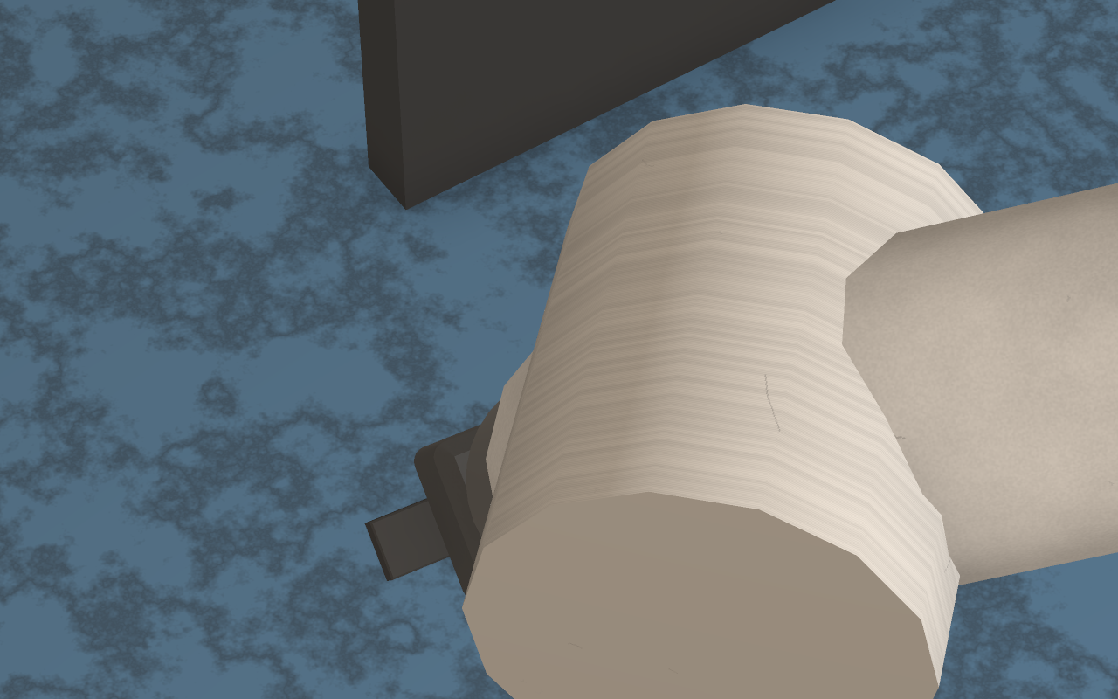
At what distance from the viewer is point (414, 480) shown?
7.333 feet

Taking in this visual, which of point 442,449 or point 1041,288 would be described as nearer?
point 1041,288

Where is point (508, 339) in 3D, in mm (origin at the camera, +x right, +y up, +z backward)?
(-26, 5, -2294)

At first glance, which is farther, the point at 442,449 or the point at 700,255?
the point at 442,449

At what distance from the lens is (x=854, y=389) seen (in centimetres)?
97.2

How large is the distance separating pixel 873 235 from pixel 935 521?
0.222 feet

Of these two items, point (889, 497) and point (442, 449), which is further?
point (442, 449)

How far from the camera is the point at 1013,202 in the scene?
2.35 m

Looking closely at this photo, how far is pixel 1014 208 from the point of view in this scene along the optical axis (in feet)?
3.27

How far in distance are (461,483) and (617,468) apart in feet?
0.62

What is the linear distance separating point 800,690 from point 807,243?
0.10 m

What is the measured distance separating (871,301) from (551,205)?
1374 mm

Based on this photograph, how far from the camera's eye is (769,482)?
0.95 meters

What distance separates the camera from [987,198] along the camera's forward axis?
7.718ft

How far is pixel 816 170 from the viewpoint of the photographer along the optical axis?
100.4 cm

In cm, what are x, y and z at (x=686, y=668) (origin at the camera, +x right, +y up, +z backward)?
(2.8, -7.0, -99.0)

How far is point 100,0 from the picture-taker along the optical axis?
2.45 m

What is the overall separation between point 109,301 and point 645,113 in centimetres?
30.5

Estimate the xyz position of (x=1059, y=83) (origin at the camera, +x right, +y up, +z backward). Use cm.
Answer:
(26.6, 14.2, -240.6)

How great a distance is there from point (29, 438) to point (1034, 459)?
1.34m

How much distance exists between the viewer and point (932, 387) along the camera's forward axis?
3.183 ft
